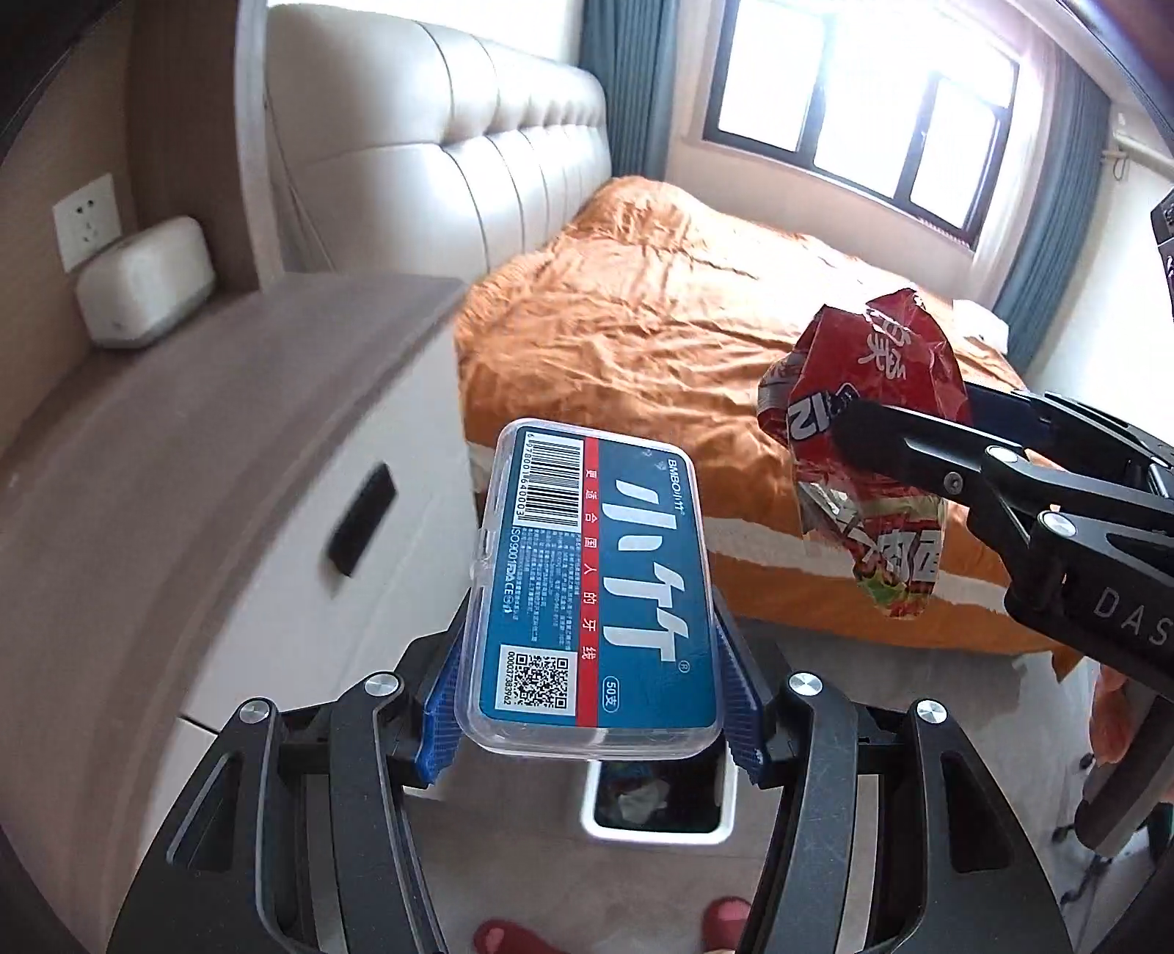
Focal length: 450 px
How far away from the viewer does the red wrapper at (890, 352) sit?
4 inches.
Tell me if the blue label at (601, 637) would slide into a 2.4 inches opening without touching the sides. Return a boolean.
True
Estimate depth: the blue label at (601, 637).
3 inches.
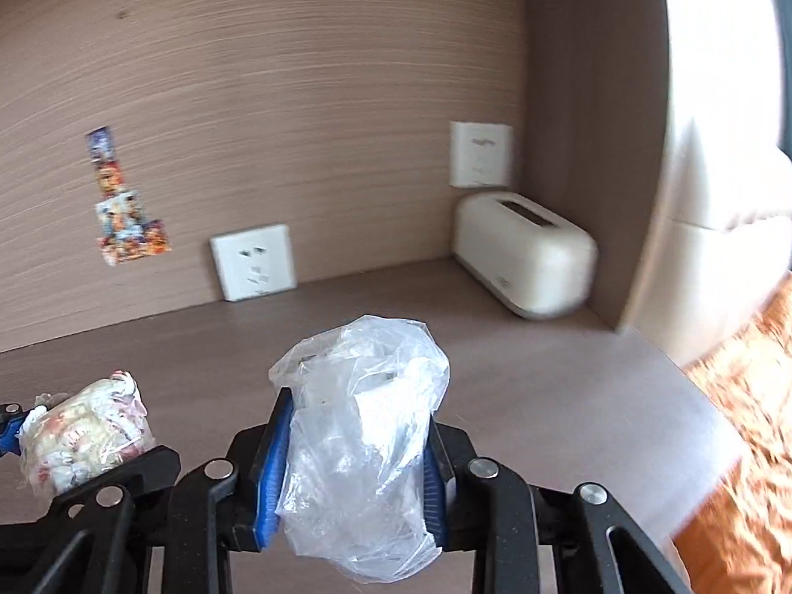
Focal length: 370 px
How far away from the viewer does the white wall socket at (253, 260) sit?
16 inches.
Tell me if the white wall socket at (253, 260) would slide into a 7 inches opening without touching the sides. Return a boolean.
True
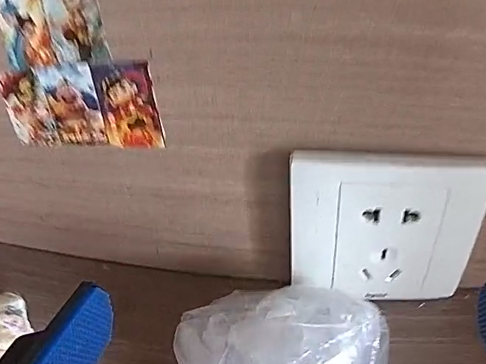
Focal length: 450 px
How far away from the viewer does the white wall socket at (378, 228) sit?
8 inches.
